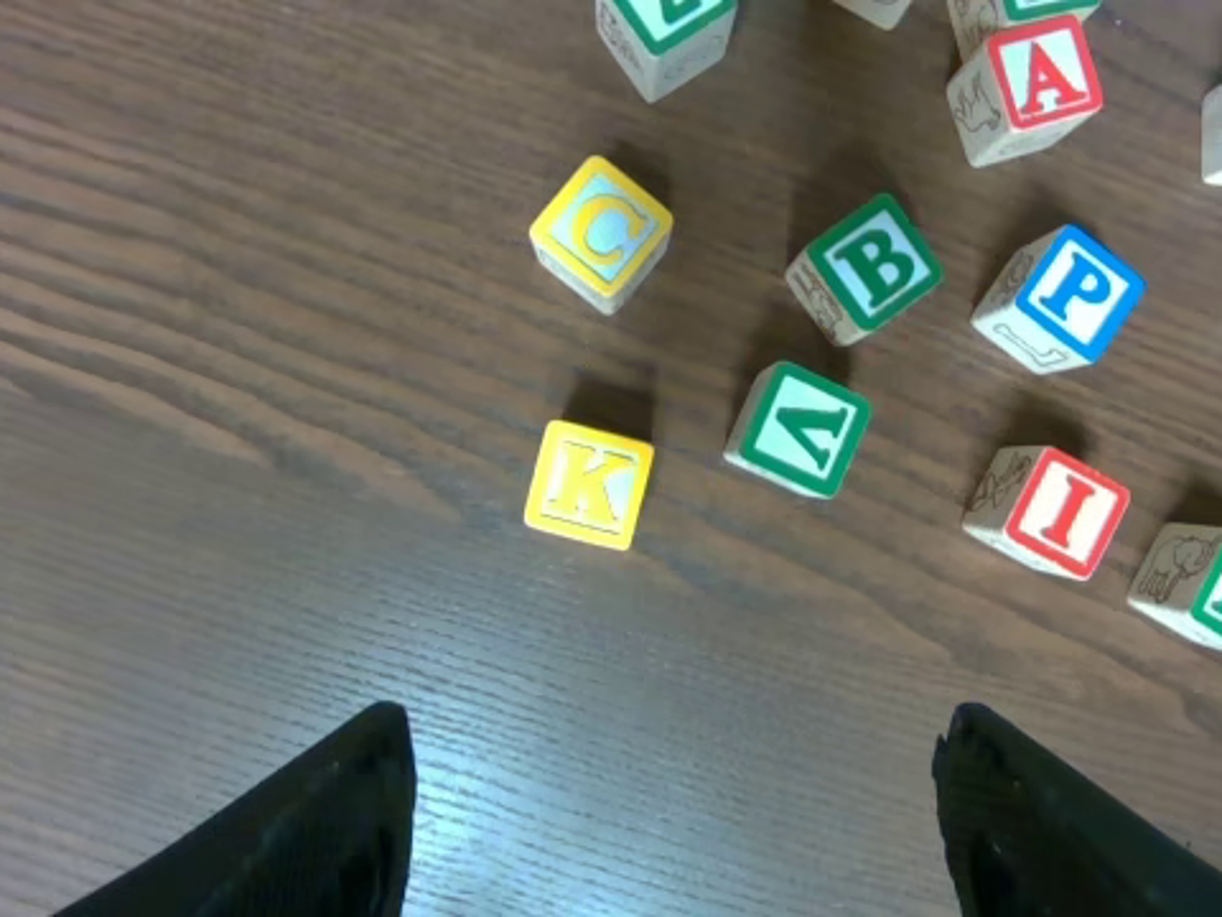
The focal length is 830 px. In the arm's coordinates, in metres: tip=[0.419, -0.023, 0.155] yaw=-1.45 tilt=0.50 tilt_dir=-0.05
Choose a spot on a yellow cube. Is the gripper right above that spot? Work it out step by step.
Yellow cube: at (594, 467)
Where the gripper would land: (619, 589)
Offset right in the picture ≈ -0.009 m
Offset up in the picture ≈ 0.037 m
Picture right, in the arm's axes = (cos(yaw), sin(yaw)) = (cos(-1.45), sin(-1.45)) = (0.121, -0.993)
Picture up, in the arm's axes = (-sin(yaw), cos(yaw)) = (0.993, 0.121)
Move = offset right × picture right + offset up × picture up = -0.009 × (0.121, -0.993) + 0.037 × (0.993, 0.121) = (0.036, 0.013) m
Target = tip + move = (0.419, -0.023) + (0.036, 0.013) = (0.455, -0.010) m
Length of the move = √(0.036² + 0.013²) = 0.038 m
Lined up (within 0.02 m)? 0.038 ≥ 0.02, so no
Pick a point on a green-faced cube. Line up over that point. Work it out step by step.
Green-faced cube: at (803, 419)
Where the gripper would land: (619, 589)
Offset right in the picture ≈ 0.049 m
Offset up in the picture ≈ 0.050 m
Picture right, in the arm's axes = (cos(yaw), sin(yaw)) = (cos(-1.45), sin(-1.45)) = (0.121, -0.993)
Picture up, in the arm's axes = (-sin(yaw), cos(yaw)) = (0.993, 0.121)
Move = offset right × picture right + offset up × picture up = 0.049 × (0.121, -0.993) + 0.050 × (0.993, 0.121) = (0.056, -0.043) m
Target = tip + move = (0.419, -0.023) + (0.056, -0.043) = (0.475, -0.066) m
Length of the move = √(0.056² + (-0.043)²) = 0.071 m
Lined up already (within 0.02 m)? 0.071 ≥ 0.02, so no
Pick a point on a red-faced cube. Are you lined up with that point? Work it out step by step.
Red-faced cube: at (1047, 508)
Where the gripper would land: (619, 589)
Offset right in the picture ≈ 0.120 m
Offset up in the picture ≈ 0.027 m
Picture right, in the arm's axes = (cos(yaw), sin(yaw)) = (cos(-1.45), sin(-1.45)) = (0.121, -0.993)
Picture up, in the arm's axes = (-sin(yaw), cos(yaw)) = (0.993, 0.121)
Move = offset right × picture right + offset up × picture up = 0.120 × (0.121, -0.993) + 0.027 × (0.993, 0.121) = (0.041, -0.116) m
Target = tip + move = (0.419, -0.023) + (0.041, -0.116) = (0.460, -0.139) m
Length of the move = √(0.041² + (-0.116)²) = 0.123 m
Lined up (within 0.02 m)? 0.123 ≥ 0.02, so no
